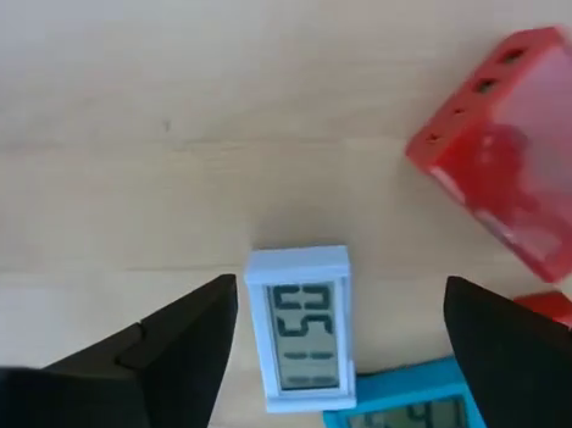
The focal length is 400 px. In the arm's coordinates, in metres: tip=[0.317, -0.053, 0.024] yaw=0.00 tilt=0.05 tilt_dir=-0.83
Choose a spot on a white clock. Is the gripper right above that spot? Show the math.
White clock: pixel (299, 328)
Spot straight below the gripper: (331, 259)
Gap right in the picture ≈ -0.010 m
Gap up in the picture ≈ -0.026 m
Picture right, in the arm's axes = (cos(yaw), sin(yaw)) = (cos(0.00), sin(0.00)) = (1.000, 0.000)
Picture up, in the arm's axes = (-sin(yaw), cos(yaw)) = (0.000, 1.000)
Move = gap right × picture right + gap up × picture up = -0.010 × (1.000, 0.000) + (-0.026) × (0.000, 1.000) = (-0.010, -0.026) m
Goal = tip + move = (0.317, -0.053) + (-0.010, -0.026) = (0.307, -0.079) m
Length of the move = √((-0.010)² + (-0.026)²) = 0.028 m
Lined up (within 0.02 m)? 0.028 ≥ 0.02, so no
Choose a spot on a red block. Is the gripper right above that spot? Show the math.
Red block: pixel (549, 154)
Spot straight below the gripper: (331, 259)
Gap right in the picture ≈ 0.054 m
Gap up in the picture ≈ 0.037 m
Picture right, in the arm's axes = (cos(yaw), sin(yaw)) = (cos(0.00), sin(0.00)) = (1.000, 0.000)
Picture up, in the arm's axes = (-sin(yaw), cos(yaw)) = (0.000, 1.000)
Move = gap right × picture right + gap up × picture up = 0.054 × (1.000, 0.000) + 0.037 × (0.000, 1.000) = (0.054, 0.037) m
Goal = tip + move = (0.317, -0.053) + (0.054, 0.037) = (0.371, -0.016) m
Length of the move = √(0.054² + 0.037²) = 0.065 m
Lined up (within 0.02 m)? 0.065 ≥ 0.02, so no
